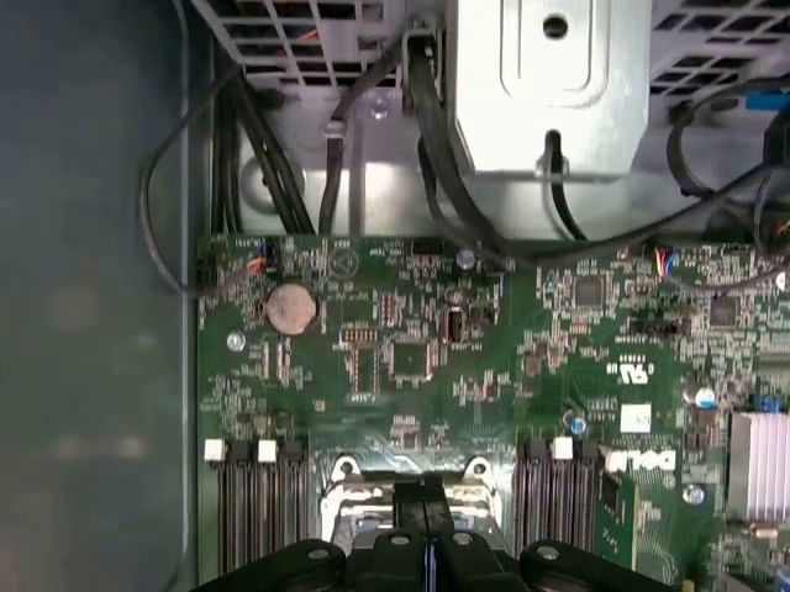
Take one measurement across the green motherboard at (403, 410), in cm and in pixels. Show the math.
True size ~ 22.8 cm
Opposite edges: (199, 407), (747, 417)
Apparent size = sqrt((747 - 199)**2 + (417 - 407)**2) = 548 px
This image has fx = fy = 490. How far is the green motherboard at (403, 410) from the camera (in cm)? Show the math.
Distance from the camera = focal length * true size / apparent size = 490 * 22.8 / 548 = 20.4 cm
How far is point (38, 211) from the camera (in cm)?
11.5
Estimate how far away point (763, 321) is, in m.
0.206
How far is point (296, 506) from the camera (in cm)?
20.4
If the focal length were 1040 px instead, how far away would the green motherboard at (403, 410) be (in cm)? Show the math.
Distance from the camera = focal length * true size / apparent size = 1040 * 22.8 / 548 = 43.3 cm
